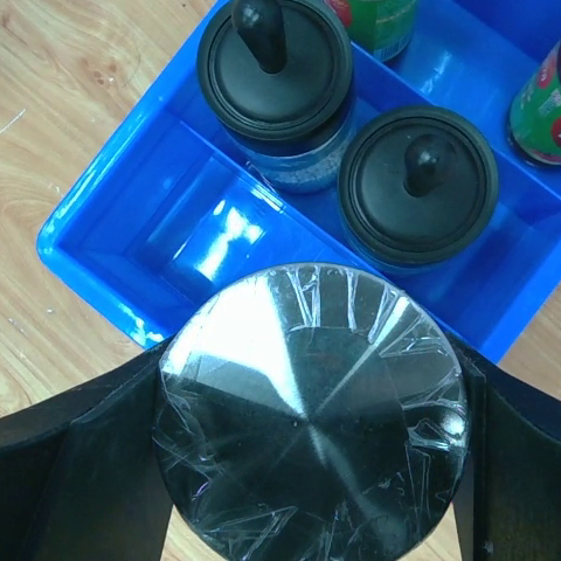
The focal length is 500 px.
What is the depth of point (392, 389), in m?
0.105
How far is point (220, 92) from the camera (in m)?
0.196
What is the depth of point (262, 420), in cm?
10.5
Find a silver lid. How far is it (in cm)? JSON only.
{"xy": [313, 426], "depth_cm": 10.5}
